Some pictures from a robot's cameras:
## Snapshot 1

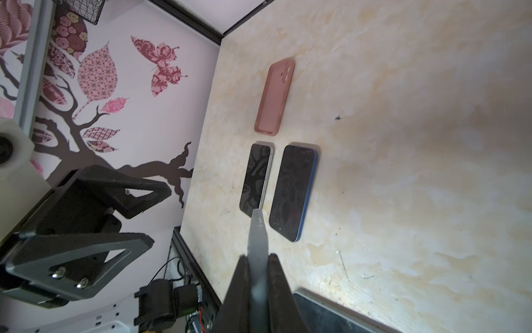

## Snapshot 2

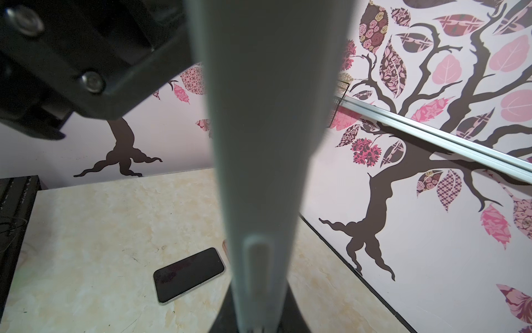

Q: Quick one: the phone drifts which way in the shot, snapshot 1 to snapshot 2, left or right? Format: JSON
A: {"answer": "left"}
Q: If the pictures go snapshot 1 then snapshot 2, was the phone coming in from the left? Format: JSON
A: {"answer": "no"}
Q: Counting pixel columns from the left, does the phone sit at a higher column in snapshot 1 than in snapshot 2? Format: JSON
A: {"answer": "yes"}
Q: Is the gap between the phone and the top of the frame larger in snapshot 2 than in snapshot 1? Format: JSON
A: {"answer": "yes"}
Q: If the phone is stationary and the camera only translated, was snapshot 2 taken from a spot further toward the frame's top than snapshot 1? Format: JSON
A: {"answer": "yes"}
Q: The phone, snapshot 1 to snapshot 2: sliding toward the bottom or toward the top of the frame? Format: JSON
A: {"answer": "toward the bottom"}
